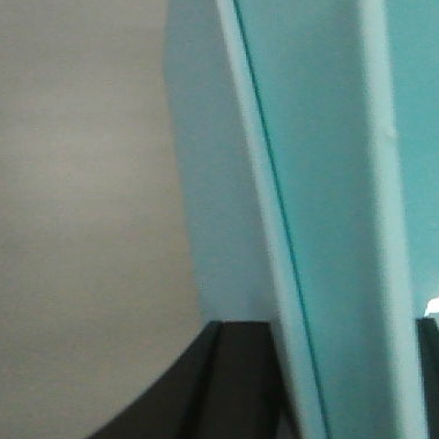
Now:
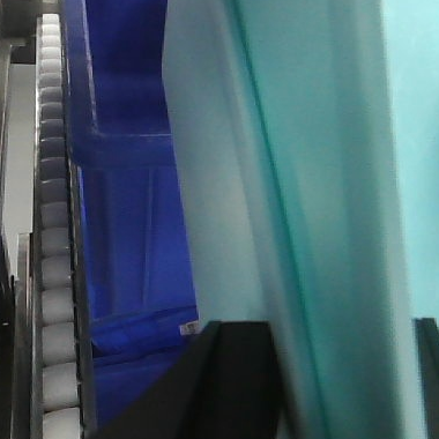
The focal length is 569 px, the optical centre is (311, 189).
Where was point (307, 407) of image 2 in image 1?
moved
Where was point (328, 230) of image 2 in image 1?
[334, 230]
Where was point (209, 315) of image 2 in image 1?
[210, 313]
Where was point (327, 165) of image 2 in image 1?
[333, 163]
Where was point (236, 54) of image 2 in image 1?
[239, 50]
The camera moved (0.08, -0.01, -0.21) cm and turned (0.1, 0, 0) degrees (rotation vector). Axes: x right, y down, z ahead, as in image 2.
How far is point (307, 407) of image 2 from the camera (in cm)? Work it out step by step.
Match in image 1: it moved, so can't triangulate
Estimated depth ≈ 9.7 cm
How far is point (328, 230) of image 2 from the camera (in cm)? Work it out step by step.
Match in image 1: (334, 230)
Lens distortion: small
Without the rotation = (334, 230) rotated by (-0.1, 0, 0) degrees = (334, 231)
Shift in x = 334 − 328 = 6 px, too small to triangulate
Estimated depth ≈ 8.8 cm
